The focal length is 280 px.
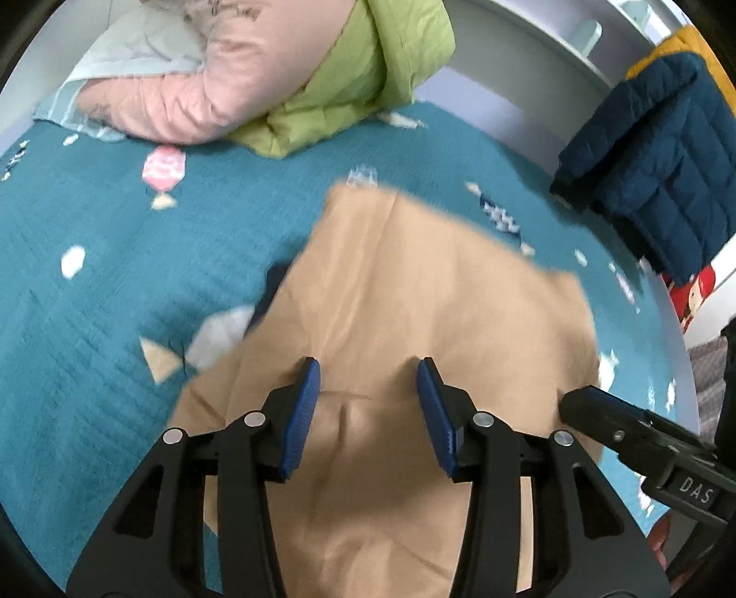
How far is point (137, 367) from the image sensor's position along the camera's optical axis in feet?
0.513

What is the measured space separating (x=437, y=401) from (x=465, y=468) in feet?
0.093

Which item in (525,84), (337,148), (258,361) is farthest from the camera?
(525,84)

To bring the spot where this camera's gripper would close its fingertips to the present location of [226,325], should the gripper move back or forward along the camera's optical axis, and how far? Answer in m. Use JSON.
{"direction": "forward", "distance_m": 0.072}

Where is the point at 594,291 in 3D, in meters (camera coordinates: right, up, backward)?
(0.452, 0.011, -0.431)

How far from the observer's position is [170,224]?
8.97 inches

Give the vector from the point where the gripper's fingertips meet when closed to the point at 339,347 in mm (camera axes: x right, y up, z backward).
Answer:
(-12, 13, 9)

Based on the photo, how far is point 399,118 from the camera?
520mm

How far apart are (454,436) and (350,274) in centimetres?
8.8

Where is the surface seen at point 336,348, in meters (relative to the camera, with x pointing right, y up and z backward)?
(-0.014, -0.022, -0.122)

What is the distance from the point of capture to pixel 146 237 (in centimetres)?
21.1

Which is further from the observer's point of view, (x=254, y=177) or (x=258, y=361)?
(x=254, y=177)

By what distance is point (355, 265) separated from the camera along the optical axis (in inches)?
5.43

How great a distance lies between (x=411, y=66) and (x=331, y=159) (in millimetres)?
200

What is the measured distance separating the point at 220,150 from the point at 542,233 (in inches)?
22.02

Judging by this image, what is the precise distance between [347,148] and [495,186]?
296 mm

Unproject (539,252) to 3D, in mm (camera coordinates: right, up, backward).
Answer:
(292, 76, -415)

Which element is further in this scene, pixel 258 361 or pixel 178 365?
pixel 178 365

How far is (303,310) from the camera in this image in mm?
123

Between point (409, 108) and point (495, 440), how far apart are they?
0.720 metres

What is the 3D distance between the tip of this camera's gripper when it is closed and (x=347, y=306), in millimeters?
32

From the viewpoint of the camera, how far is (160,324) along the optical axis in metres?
0.181

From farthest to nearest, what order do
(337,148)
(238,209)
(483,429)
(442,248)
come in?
(337,148) → (238,209) → (442,248) → (483,429)

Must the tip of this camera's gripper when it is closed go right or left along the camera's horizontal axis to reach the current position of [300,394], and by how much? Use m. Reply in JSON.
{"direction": "left", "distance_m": 0.022}

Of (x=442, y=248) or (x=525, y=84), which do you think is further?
(x=525, y=84)

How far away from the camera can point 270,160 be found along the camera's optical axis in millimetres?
321

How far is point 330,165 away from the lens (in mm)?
350
